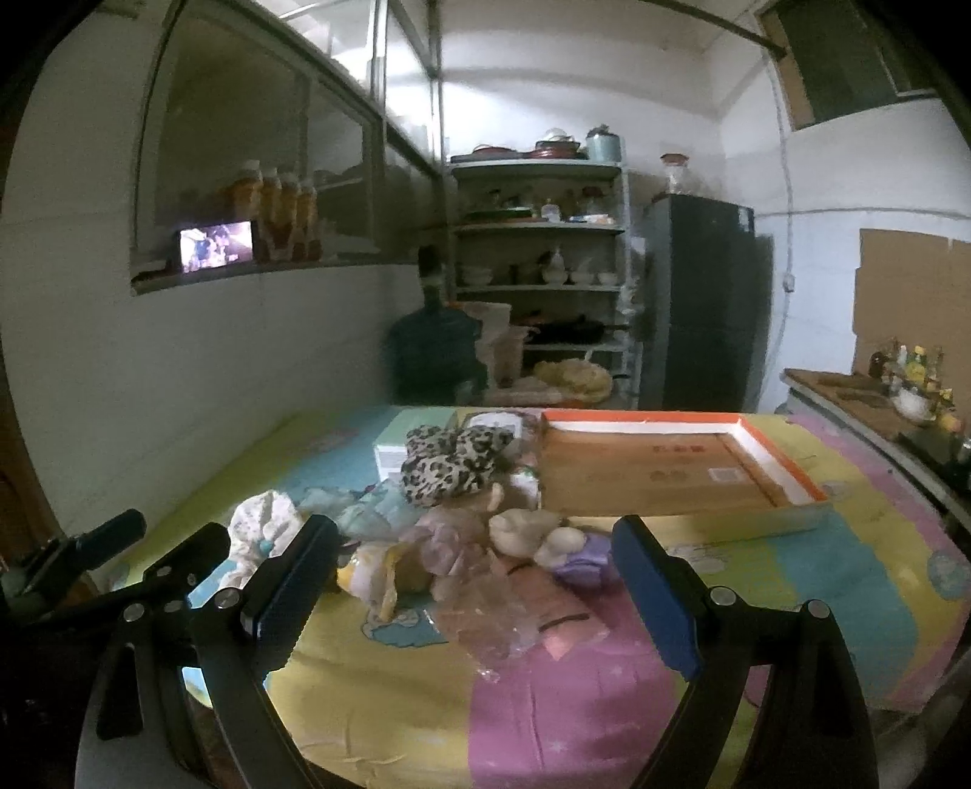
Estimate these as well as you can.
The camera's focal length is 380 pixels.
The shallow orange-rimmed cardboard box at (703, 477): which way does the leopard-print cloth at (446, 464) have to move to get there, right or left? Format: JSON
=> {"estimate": "right"}
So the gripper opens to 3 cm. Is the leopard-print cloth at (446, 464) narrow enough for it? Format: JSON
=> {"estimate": false}
